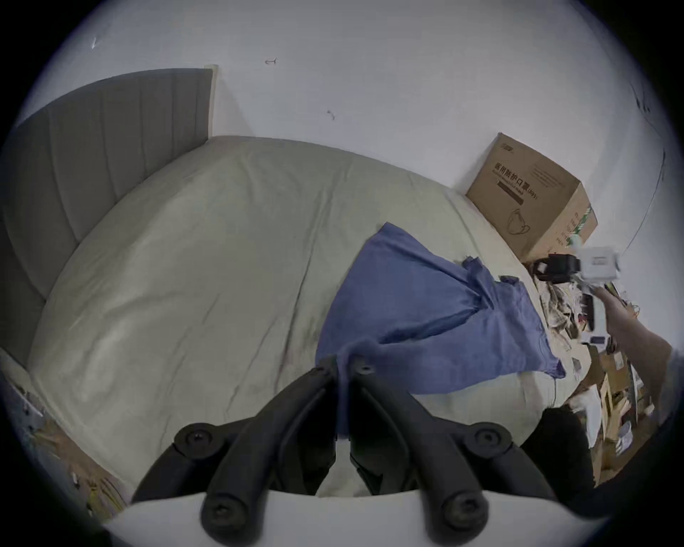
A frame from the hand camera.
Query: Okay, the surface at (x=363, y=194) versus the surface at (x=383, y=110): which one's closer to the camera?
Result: The nearer to the camera, of the surface at (x=363, y=194) and the surface at (x=383, y=110), is the surface at (x=363, y=194).
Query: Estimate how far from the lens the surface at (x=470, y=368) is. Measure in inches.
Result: The distance between the camera and the surface at (x=470, y=368) comes out to 10.5 inches.
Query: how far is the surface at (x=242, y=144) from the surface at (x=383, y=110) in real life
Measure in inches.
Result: The surface at (x=383, y=110) and the surface at (x=242, y=144) are 27.0 inches apart.
